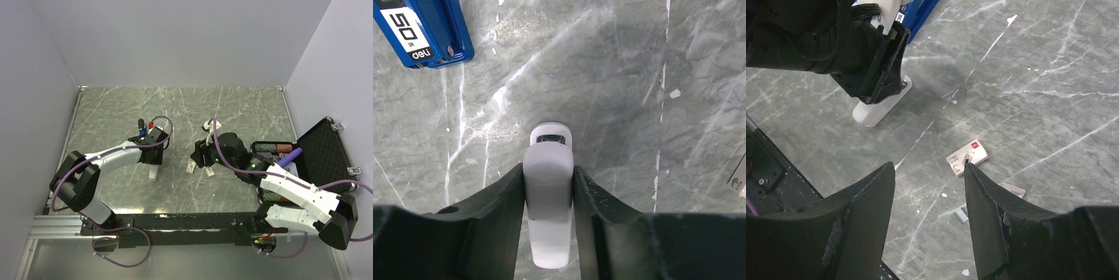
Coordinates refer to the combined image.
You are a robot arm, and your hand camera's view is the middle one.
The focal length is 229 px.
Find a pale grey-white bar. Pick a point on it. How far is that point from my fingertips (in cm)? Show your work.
Where the fingertips would meet: pixel (549, 168), depth ≈ 14.9 cm
Pale grey-white bar: pixel (548, 221), depth ≈ 14.1 cm
Forward = object depth - fingertip depth = 14.1 - 14.9 = -0.8 cm
Right of the fingertips ≈ -0.1 cm
Down from the fingertips ≈ 3.2 cm
Distance = sqrt(forward^2 + right^2 + down^2) = sqrt((-0.8)^2 + (-0.1)^2 + 3.2^2) = 3.3 cm
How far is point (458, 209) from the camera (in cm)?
7.5
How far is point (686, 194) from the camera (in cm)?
18.6
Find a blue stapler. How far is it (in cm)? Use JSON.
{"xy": [425, 29], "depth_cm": 11.1}
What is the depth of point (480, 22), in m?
0.141
